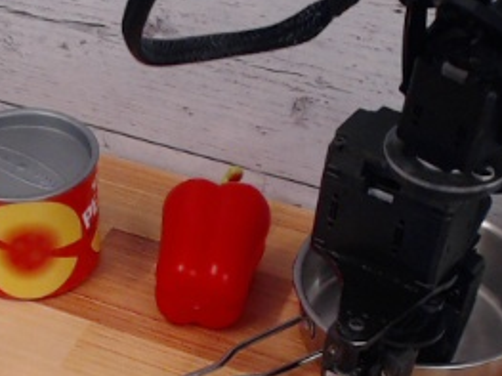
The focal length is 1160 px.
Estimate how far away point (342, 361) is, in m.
0.39
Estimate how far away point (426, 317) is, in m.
0.45
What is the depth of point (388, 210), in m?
0.38
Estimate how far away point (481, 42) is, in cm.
35.6
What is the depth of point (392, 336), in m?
0.40
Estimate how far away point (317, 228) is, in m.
0.41
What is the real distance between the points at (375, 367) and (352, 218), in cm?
5.1
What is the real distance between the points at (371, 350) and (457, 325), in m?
0.06
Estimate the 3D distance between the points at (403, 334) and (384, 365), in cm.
2.6
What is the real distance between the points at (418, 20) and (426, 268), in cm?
8.1
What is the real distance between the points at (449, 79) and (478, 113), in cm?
1.3
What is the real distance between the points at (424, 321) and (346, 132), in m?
0.10
